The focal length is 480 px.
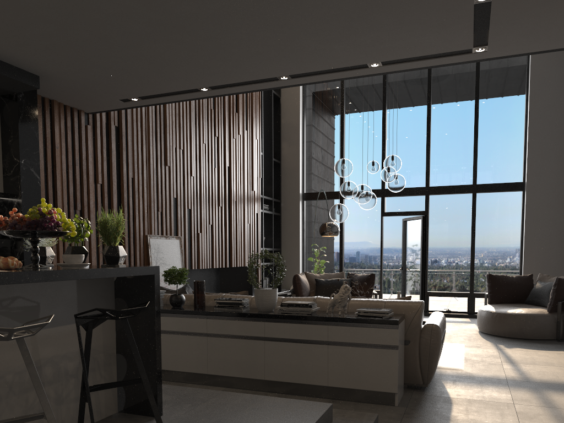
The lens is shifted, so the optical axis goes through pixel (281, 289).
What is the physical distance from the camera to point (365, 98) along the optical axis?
9.80 m

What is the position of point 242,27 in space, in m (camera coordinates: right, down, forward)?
(-0.25, -1.66, 3.04)

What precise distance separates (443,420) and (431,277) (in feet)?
21.1

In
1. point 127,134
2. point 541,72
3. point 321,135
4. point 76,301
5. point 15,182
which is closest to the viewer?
point 76,301

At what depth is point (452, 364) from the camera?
17.2 ft

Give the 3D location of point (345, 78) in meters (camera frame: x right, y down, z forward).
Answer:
(0.52, -1.72, 3.93)

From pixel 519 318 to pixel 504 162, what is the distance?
3.60 metres

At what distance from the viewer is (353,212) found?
1006 centimetres

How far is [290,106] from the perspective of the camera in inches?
398

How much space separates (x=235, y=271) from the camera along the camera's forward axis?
8.61 metres

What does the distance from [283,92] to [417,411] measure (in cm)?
825

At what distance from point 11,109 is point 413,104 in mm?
7612

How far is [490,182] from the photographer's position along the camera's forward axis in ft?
29.8

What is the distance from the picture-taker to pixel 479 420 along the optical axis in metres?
3.53

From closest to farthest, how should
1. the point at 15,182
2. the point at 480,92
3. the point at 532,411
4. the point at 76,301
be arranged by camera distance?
1. the point at 76,301
2. the point at 532,411
3. the point at 15,182
4. the point at 480,92

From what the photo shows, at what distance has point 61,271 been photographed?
7.16 ft

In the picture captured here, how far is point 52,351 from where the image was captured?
2.51 m

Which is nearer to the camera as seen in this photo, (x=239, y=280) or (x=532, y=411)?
(x=532, y=411)

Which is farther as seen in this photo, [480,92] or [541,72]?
[480,92]

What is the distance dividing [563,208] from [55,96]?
8.10 meters

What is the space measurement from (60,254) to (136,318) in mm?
2132

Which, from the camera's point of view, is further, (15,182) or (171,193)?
(171,193)

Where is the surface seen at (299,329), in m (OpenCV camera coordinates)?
(0.15, 0.33, 4.10)
